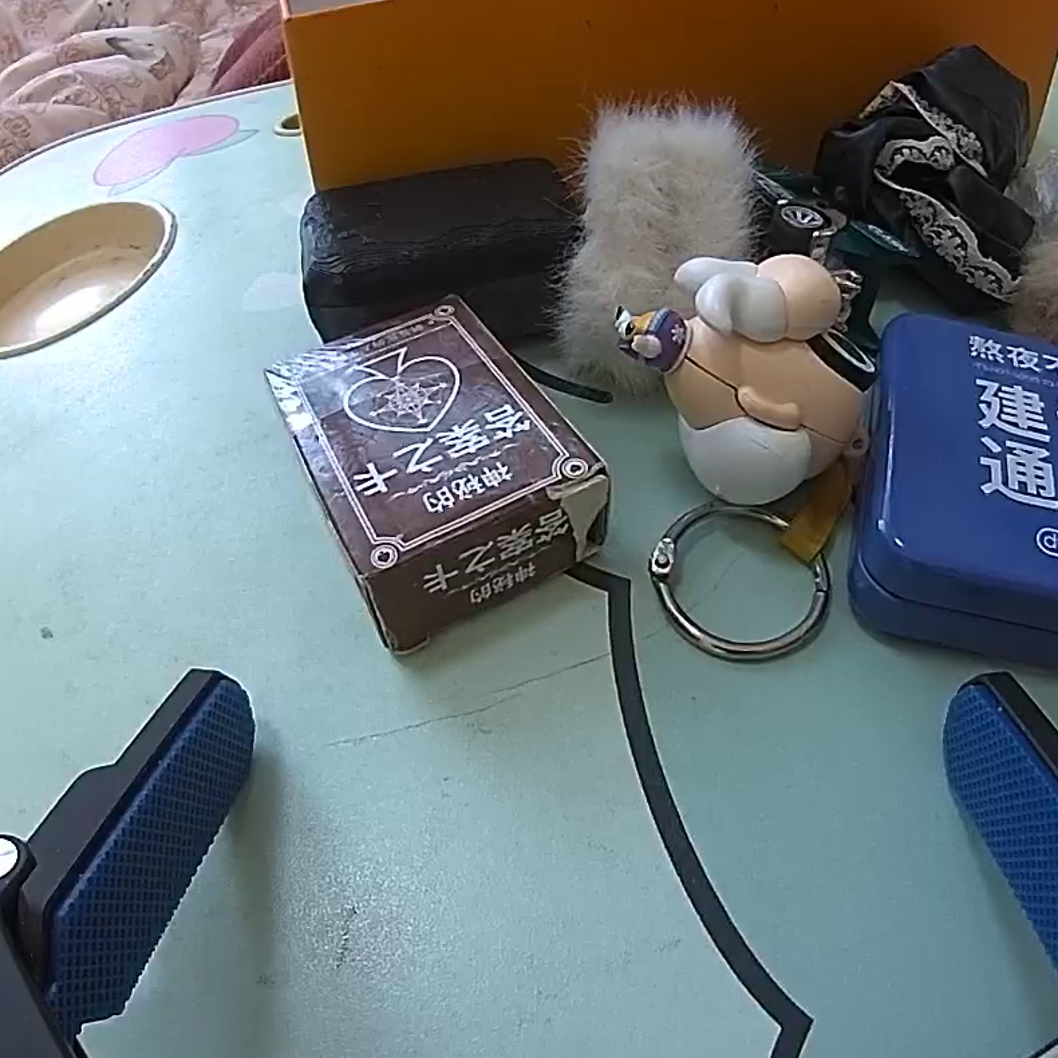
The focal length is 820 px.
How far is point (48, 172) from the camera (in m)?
0.258
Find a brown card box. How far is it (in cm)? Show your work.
Pixel: (439, 474)
Edges: (325, 515), (557, 410)
Apparent size = √((557 − 325)² + (515 − 410)²) = 255 px
Actual size ≈ 3.9 cm
Depth = focal length × actual size / apparent size = 820 × 3.9 / 255 = 12.5 cm
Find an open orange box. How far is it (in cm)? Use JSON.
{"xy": [667, 46], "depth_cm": 18.2}
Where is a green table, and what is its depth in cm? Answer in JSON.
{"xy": [332, 889], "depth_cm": 9.5}
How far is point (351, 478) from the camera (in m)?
0.119
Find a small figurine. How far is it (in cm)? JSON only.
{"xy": [754, 394], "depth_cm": 12.5}
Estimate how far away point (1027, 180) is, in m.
0.187
